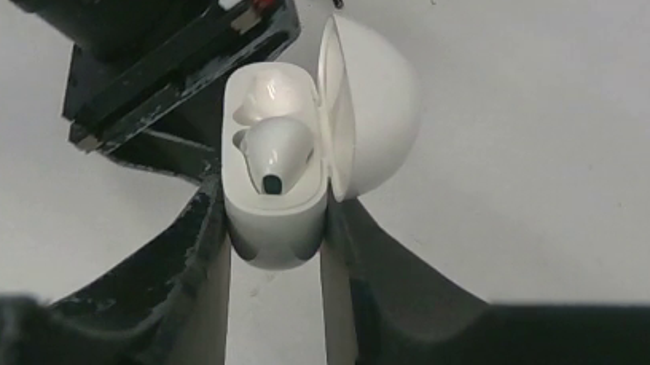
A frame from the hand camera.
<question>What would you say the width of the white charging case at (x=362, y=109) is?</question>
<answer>44 mm</answer>
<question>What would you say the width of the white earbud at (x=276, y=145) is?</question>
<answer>13 mm</answer>
